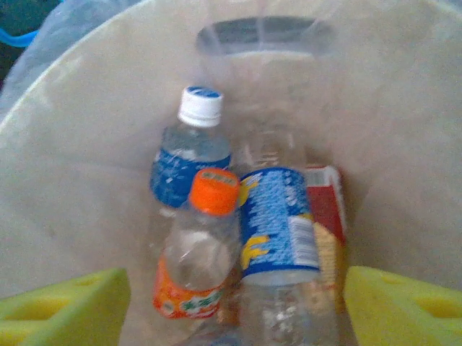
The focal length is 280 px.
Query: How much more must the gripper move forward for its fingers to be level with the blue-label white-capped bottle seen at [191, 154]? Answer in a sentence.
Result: Along the tool axis, the blue-label white-capped bottle seen at [191, 154] sits beyond the tool tip by 12.4 centimeters.
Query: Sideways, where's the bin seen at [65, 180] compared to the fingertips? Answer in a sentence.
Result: Centering the tool tip on the bin seen at [65, 180] calls for a sideways translation of 11.0 centimeters left.
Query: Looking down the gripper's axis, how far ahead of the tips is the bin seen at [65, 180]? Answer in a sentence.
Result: The forward offset of the bin seen at [65, 180] from the gripper's fingertips along the approach axis is 9.3 centimeters.
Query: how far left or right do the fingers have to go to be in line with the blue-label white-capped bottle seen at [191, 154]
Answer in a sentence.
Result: Laterally, the blue-label white-capped bottle seen at [191, 154] lies away from the gripper tips by 3.1 centimeters left.
